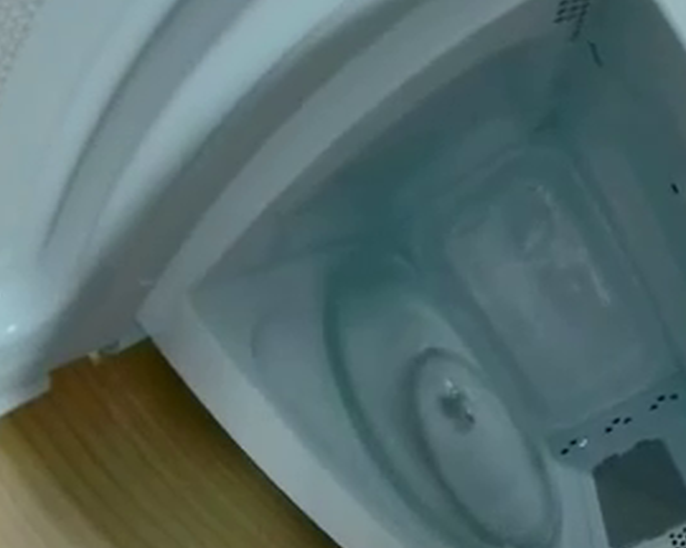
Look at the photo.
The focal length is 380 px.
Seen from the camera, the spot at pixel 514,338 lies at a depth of thirty-four centimetres.
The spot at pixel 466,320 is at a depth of thirty-five centimetres.
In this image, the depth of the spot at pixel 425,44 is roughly ten centimetres.
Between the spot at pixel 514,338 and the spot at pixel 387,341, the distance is sixteen centimetres.
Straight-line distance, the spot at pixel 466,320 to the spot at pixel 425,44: twenty-nine centimetres.
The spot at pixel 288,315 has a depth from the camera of nineteen centimetres.
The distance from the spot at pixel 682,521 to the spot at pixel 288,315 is twenty-seven centimetres.
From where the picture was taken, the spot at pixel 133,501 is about twelve centimetres away.
